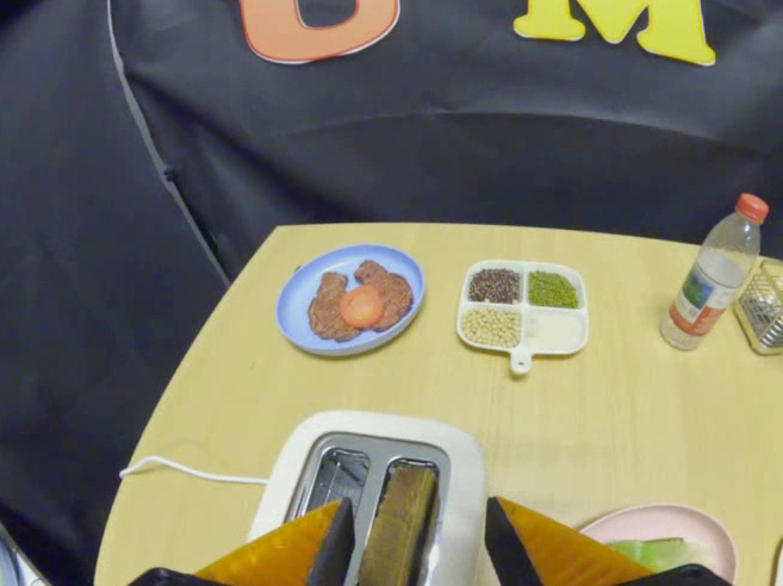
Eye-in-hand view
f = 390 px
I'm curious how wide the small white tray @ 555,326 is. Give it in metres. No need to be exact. 0.16 metres
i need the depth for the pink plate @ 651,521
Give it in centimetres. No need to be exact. 26 centimetres
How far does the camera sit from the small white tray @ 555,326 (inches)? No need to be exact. 17 inches
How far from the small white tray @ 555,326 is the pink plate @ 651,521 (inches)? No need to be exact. 11 inches
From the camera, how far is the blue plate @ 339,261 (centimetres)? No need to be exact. 55 centimetres
